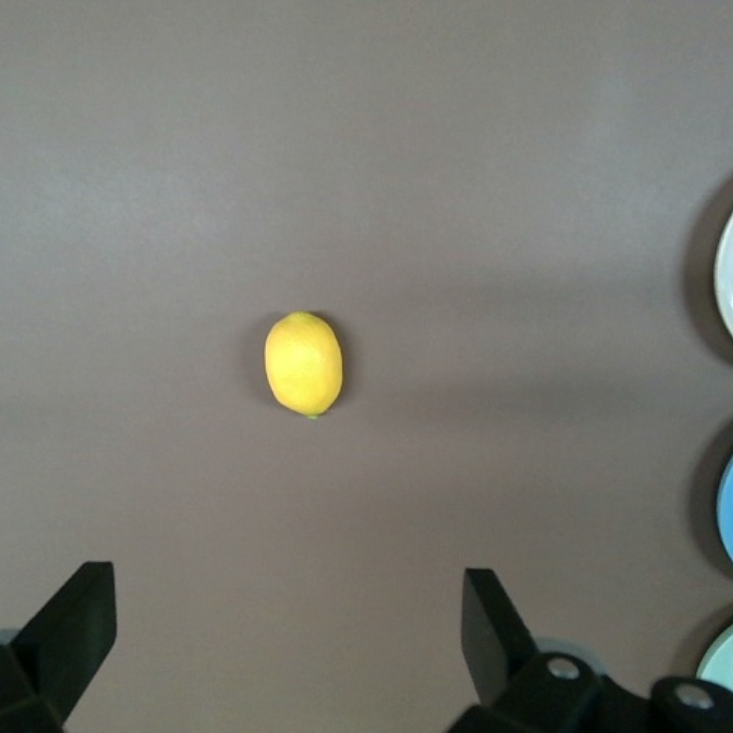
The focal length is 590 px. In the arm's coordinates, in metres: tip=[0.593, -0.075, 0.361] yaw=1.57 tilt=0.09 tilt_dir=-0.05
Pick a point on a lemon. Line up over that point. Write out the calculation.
Lemon: at (303, 355)
Going straight down, the gripper lands at: (315, 383)
Error right in the picture ≈ -0.009 m
Error up in the picture ≈ 0.023 m
Picture right, in the arm's axes = (cos(yaw), sin(yaw)) = (cos(1.57), sin(1.57)) = (0.001, 1.000)
Picture up, in the arm's axes = (-sin(yaw), cos(yaw)) = (-1.000, 0.001)
Move = error right × picture right + error up × picture up = -0.009 × (0.001, 1.000) + 0.023 × (-1.000, 0.001) = (-0.023, -0.009) m
New position = tip + move = (0.593, -0.075) + (-0.023, -0.009) = (0.570, -0.084) m
Length of the move = √((-0.023)² + (-0.009)²) = 0.025 m
Lined up already (within 0.02 m)? 0.025 ≥ 0.02, so no
